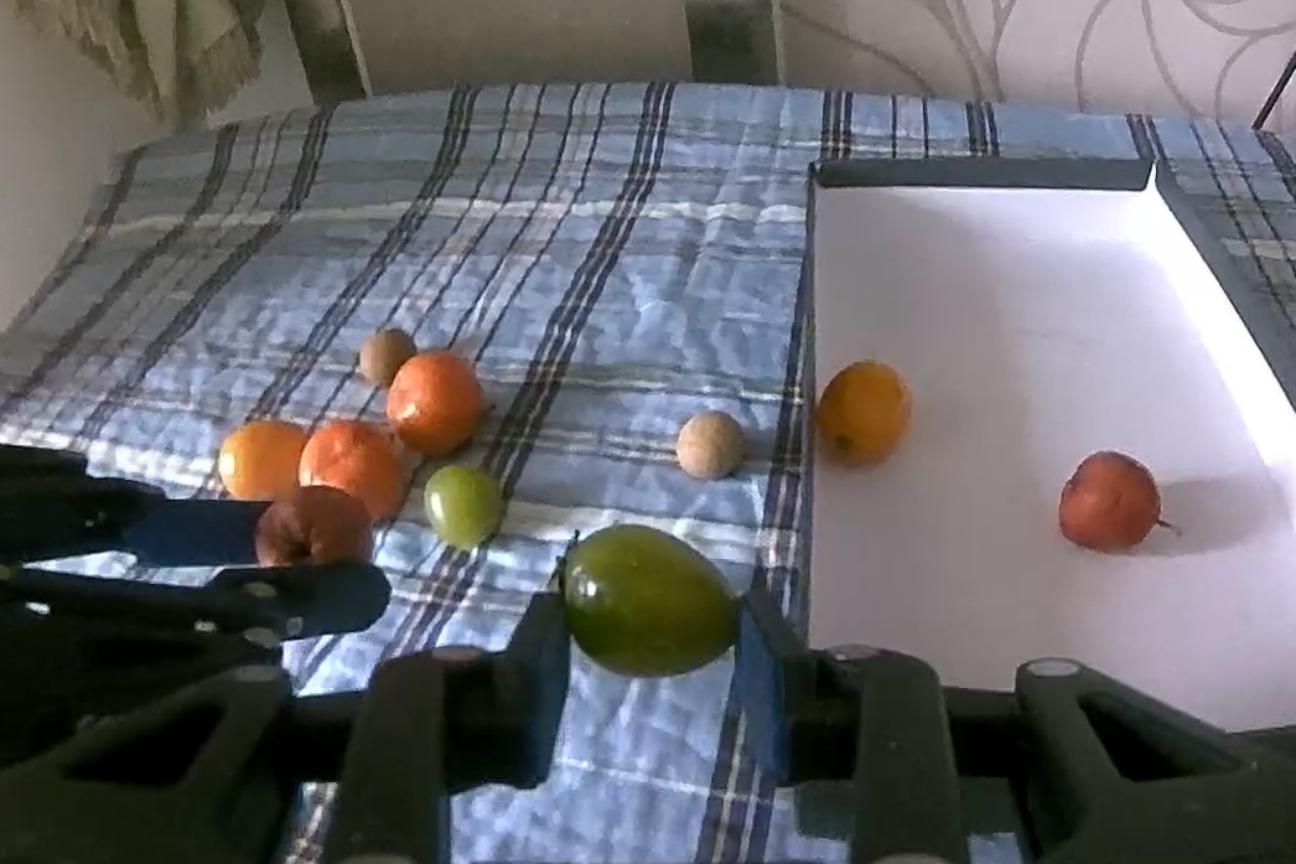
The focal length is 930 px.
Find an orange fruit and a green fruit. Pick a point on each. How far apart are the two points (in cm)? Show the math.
Orange fruit: at (867, 402), depth ≈ 29.8 cm
Green fruit: at (647, 603), depth ≈ 14.0 cm
Gap across the image ≈ 7.9 cm
Depth gap = 29.8 − 14.0 = 15.8 cm
Total distance = √(gap across the image² + depth gap²) = √(7.9² + 15.8²) = 17.7 cm
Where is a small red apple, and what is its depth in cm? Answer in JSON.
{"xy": [1109, 507], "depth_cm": 24.8}
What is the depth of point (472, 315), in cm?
42.7
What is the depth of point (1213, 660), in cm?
22.2
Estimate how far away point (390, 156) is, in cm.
56.5
